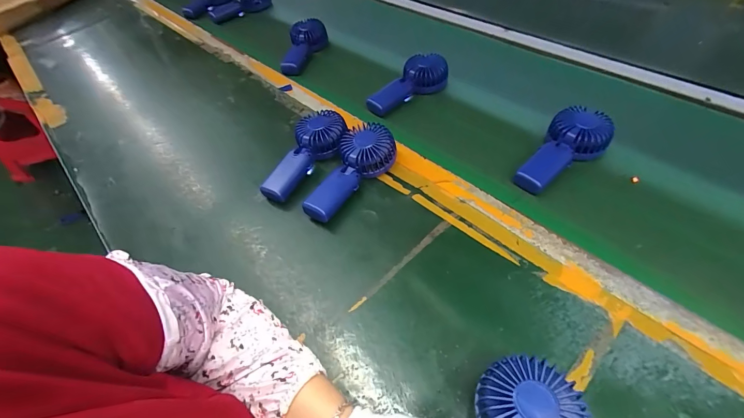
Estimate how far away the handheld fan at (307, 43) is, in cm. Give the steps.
Edges: (323, 23), (280, 68)
Actual size ≈ 14.5 cm
Apparent size = sqrt((323 - 280)^2 + (68 - 23)^2) = 62 px
Focal length ≈ 340 px
Distance from the camera = focal length * actual size / apparent size = 340 * 14.5 / 62 = 79.5 cm
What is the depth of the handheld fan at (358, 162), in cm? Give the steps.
Edges: (302, 208), (391, 132)
Actual size ≈ 17.7 cm
Apparent size = sqrt((391 - 302)^2 + (208 - 132)^2) = 117 px
Distance from the camera = focal length * actual size / apparent size = 340 * 17.7 / 117 = 51.4 cm
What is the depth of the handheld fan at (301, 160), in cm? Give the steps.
Edges: (332, 110), (278, 203)
Actual size ≈ 17.2 cm
Apparent size = sqrt((332 - 278)^2 + (203 - 110)^2) = 108 px
Distance from the camera = focal length * actual size / apparent size = 340 * 17.2 / 108 = 54.1 cm
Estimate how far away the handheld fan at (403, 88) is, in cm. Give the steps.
Edges: (366, 101), (448, 64)
Actual size ≈ 17.5 cm
Apparent size = sqrt((448 - 366)^2 + (101 - 64)^2) = 90 px
Distance from the camera = focal length * actual size / apparent size = 340 * 17.5 / 90 = 66.1 cm
